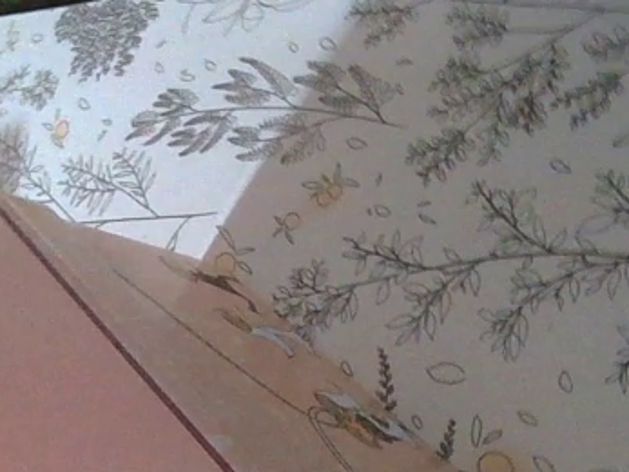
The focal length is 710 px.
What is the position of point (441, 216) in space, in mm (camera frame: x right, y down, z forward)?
(35, -5, 196)

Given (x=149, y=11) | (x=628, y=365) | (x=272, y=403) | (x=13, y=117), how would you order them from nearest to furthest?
(x=272, y=403), (x=628, y=365), (x=149, y=11), (x=13, y=117)

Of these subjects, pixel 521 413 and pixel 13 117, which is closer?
pixel 521 413

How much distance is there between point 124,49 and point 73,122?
36mm

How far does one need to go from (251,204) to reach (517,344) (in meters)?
0.10

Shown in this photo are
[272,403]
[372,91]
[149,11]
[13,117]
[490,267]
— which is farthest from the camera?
[13,117]

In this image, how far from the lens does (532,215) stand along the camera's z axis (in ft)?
0.60

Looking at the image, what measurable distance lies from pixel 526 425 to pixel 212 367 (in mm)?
82

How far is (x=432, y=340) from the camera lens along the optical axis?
19.0 cm

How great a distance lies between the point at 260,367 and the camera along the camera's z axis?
16.0 cm

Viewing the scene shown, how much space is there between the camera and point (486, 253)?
187 mm

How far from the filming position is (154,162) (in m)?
0.26

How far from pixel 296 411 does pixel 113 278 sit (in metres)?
0.05

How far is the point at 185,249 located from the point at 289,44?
0.08 metres

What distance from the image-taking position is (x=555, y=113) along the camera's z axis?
18.6 centimetres

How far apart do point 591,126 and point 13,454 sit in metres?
0.15

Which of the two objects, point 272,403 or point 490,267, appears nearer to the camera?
point 272,403

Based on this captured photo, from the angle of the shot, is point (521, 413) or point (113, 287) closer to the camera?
point (113, 287)

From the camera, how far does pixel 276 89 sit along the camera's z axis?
0.24 meters

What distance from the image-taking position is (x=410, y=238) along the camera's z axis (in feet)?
0.66

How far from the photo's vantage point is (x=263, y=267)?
0.735ft

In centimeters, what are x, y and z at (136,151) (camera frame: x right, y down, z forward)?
(-6.6, -3.1, 26.5)

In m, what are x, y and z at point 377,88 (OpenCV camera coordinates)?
(0.019, -0.044, 0.216)
